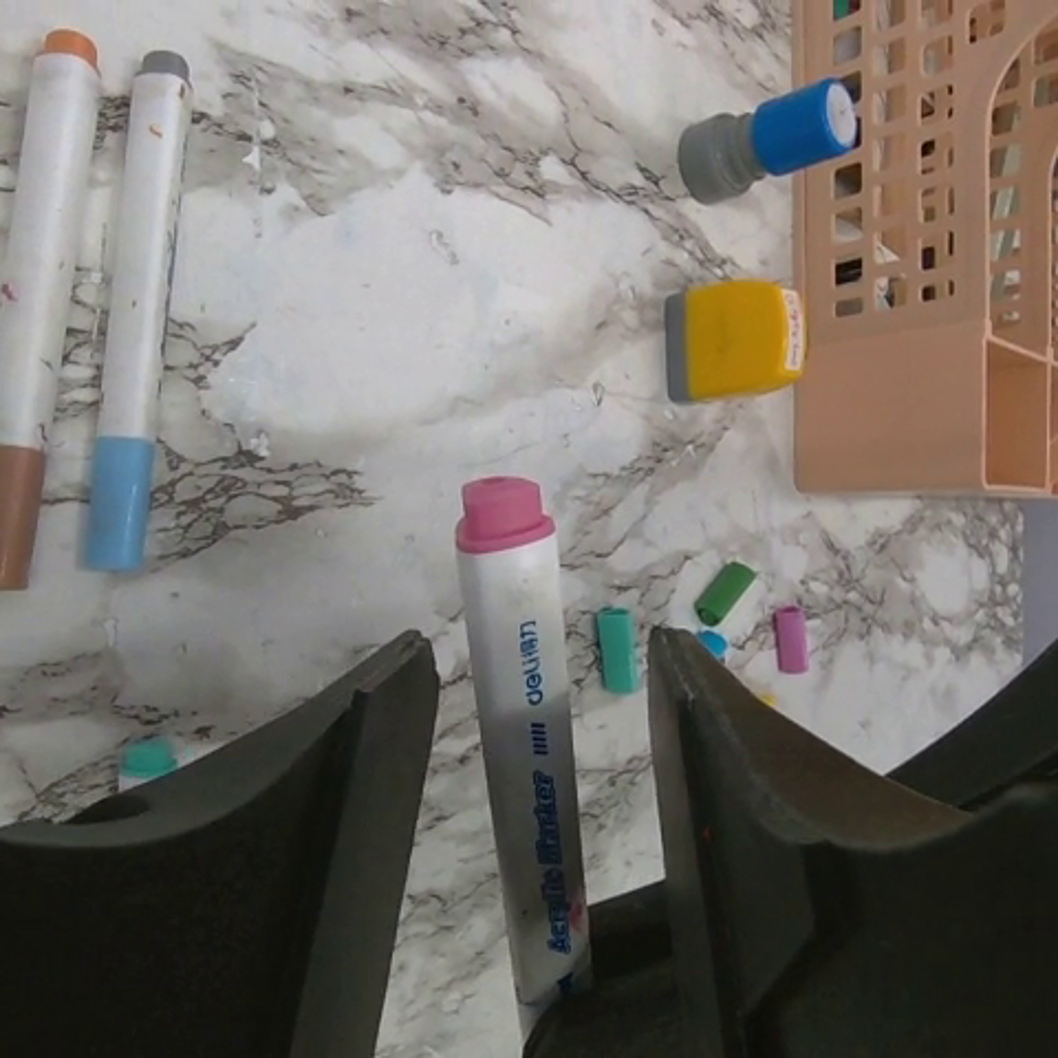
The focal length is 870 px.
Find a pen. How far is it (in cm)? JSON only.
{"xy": [523, 750], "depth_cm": 12.1}
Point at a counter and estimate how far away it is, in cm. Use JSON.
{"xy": [351, 331], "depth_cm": 24.6}
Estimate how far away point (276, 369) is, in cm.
23.1
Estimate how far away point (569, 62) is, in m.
0.306
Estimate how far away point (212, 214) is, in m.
0.218
